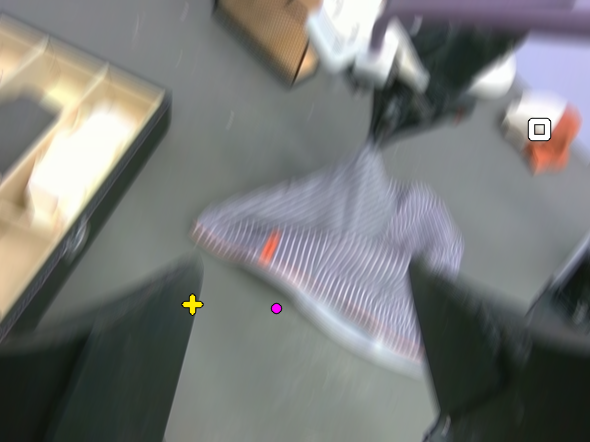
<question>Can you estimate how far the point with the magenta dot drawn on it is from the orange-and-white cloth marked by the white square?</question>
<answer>52.0 cm</answer>
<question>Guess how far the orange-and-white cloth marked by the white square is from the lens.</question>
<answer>57.4 cm</answer>
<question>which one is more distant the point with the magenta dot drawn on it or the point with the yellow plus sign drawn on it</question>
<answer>the point with the magenta dot drawn on it</answer>
